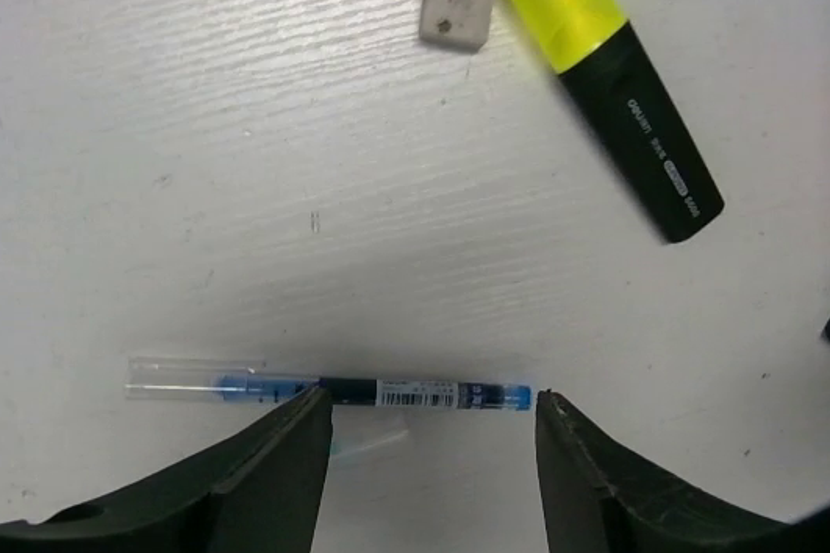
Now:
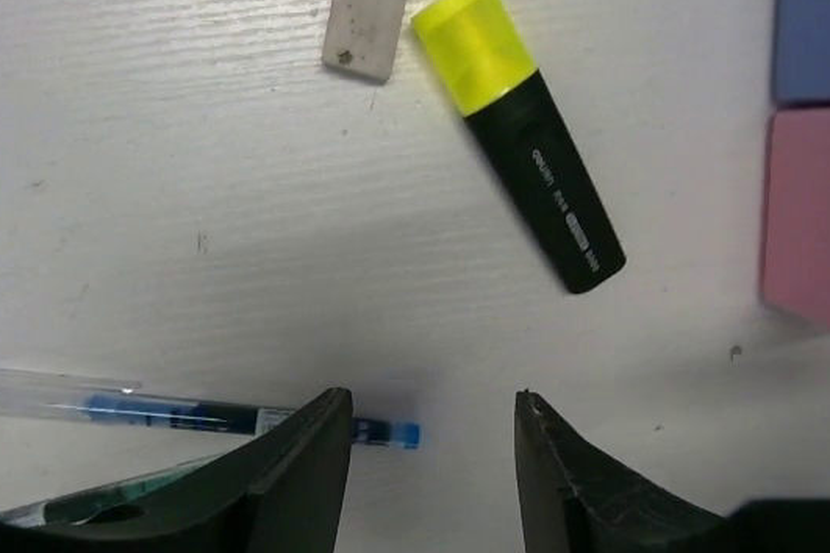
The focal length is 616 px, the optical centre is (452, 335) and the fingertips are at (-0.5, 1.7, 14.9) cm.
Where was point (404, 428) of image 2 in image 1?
[515, 391]
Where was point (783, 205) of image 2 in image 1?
out of view
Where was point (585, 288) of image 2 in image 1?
[684, 235]
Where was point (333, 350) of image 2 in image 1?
[442, 316]
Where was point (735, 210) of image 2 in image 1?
[829, 145]
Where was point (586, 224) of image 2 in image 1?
[684, 170]
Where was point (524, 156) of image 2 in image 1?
[620, 106]
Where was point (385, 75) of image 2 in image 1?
[480, 42]
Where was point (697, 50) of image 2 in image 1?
out of view
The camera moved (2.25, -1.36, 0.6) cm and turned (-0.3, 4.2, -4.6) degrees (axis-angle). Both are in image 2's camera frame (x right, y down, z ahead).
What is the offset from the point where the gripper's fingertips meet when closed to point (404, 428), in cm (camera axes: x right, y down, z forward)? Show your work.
Match in image 1: (515, 391)
Lens distortion: small
Corrected for the turn = (515, 391) rotated by (0.3, -4.2, 4.6) degrees = (465, 391)
Shift in x = 465 − 404 = 61 px
Pixels from centre = 465 − 452 = 13 px
Depth = (focal length × move right − pixels from centre × move ahead) ÷ shift = (616 × 2.25 − 13 × 0.6) ÷ 61 = (1386 − 7.8) ÷ 61 = 1378.2 ÷ 61 = 22.6 cm
Right of the camera = (x − centre x) × depth ÷ focal length = (404 − 452) × 22.6 ÷ 616 = -1.8 cm
Down from the camera = (y − centre y) × depth ÷ focal length = (428 − 335) × 22.6 ÷ 616 = 3.4 cm
Offset = (right, down, depth) − fingertips = (-1.8, 3.4, 22.6) − (-0.5, 1.7, 14.9) = (-1.3, 1.7, 7.7) cm
Between the fingers? no
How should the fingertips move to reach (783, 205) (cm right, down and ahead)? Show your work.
Match in image 1: out of view, so can't triangulate
Estimated depth ≈ 21.7 cm
Right of the camera = (x − centre x) × depth ÷ focal length = (783 − 452) × 21.7 ÷ 616 = 11.7 cm
Down from the camera = (y − centre y) × depth ÷ focal length = (205 − 335) × 21.7 ÷ 616 = -4.6 cm
Offset = (right, down, depth) − fingertips = (11.7, -4.6, 21.7) − (-0.5, 1.7, 14.9) = (12.2, -6.3, 6.8) cm
Between the fingers? no
